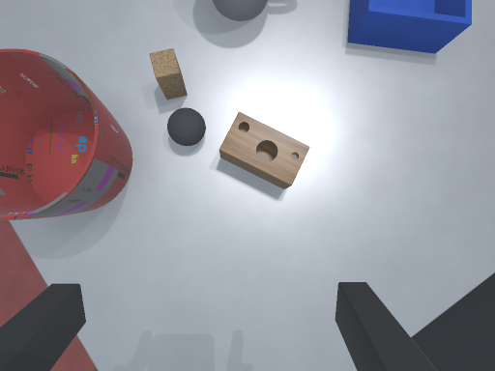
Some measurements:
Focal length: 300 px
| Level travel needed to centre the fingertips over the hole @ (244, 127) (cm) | 11.9 |
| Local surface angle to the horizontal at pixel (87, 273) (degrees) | 0 |
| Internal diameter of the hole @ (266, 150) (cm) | 2.2 |
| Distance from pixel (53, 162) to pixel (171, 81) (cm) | 15.4 |
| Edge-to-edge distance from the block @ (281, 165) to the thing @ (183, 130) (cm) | 2.4 |
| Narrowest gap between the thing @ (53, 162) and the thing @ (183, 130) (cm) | 4.3 |
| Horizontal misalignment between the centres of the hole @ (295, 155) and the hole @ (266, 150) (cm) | 2.8 |
